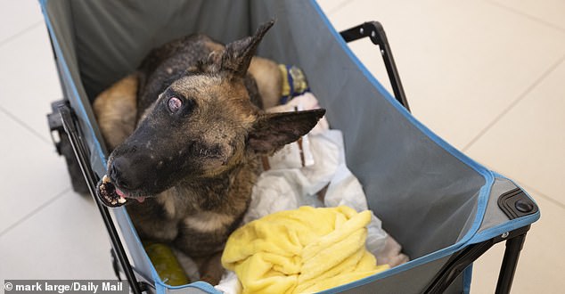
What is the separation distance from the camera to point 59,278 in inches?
75.4

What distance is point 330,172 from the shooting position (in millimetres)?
1935

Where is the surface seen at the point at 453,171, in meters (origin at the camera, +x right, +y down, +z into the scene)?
(0.42, 0.06, 1.45)

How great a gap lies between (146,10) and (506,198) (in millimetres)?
1346

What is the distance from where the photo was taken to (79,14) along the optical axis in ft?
6.06

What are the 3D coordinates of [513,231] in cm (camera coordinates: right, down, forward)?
(44, 16, 114)

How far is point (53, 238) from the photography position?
2014 millimetres

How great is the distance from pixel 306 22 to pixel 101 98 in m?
0.71

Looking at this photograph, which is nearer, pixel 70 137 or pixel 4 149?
pixel 70 137

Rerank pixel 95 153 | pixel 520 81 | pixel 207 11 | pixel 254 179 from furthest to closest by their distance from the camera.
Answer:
1. pixel 520 81
2. pixel 207 11
3. pixel 254 179
4. pixel 95 153

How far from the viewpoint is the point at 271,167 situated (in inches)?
78.9

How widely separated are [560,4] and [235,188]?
2.08 meters

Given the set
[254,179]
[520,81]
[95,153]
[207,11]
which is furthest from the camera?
[520,81]

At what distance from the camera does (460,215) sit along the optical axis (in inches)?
56.8

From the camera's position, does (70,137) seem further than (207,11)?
No

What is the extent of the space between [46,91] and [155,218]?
1074 mm

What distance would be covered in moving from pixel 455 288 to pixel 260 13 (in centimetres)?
117

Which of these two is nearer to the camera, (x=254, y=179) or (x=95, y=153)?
(x=95, y=153)

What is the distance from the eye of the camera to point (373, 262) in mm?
1574

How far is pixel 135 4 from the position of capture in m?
1.96

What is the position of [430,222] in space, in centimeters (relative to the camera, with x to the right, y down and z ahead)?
(40, 20, 160)

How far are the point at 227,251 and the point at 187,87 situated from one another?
0.50 meters

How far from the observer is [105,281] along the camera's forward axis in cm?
192
